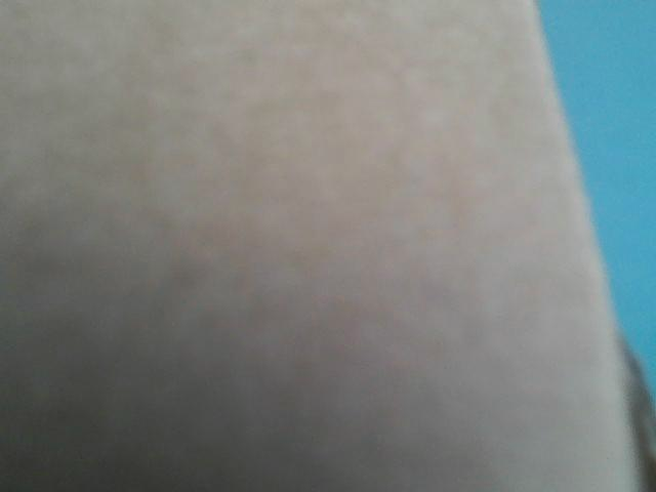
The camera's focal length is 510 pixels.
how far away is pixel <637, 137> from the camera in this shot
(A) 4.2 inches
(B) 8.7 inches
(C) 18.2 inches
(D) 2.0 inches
B
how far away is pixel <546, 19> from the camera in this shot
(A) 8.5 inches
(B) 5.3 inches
A
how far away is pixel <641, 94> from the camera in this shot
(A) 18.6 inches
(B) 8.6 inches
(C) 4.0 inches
B
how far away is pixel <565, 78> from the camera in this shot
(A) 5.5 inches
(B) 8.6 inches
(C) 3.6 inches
B
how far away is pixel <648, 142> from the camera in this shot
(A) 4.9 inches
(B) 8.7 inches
B
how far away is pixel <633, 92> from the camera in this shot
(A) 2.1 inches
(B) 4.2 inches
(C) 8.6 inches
C
